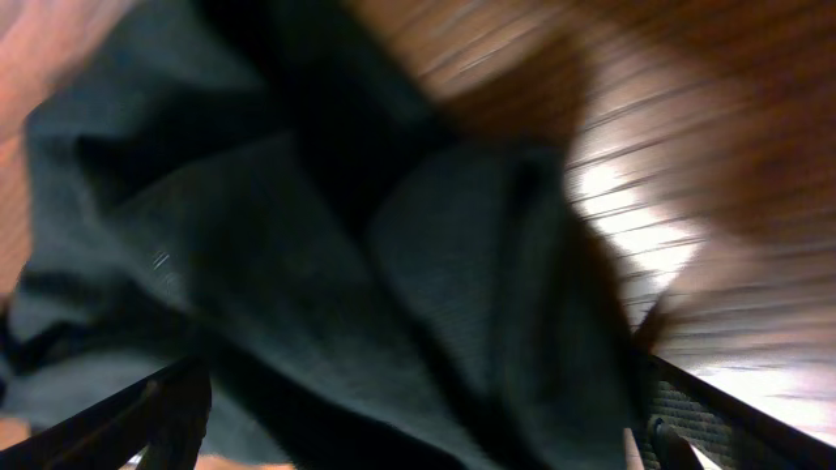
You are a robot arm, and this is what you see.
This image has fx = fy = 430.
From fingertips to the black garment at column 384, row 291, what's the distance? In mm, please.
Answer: 23
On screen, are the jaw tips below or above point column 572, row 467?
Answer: above
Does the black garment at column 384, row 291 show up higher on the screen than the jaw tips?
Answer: yes
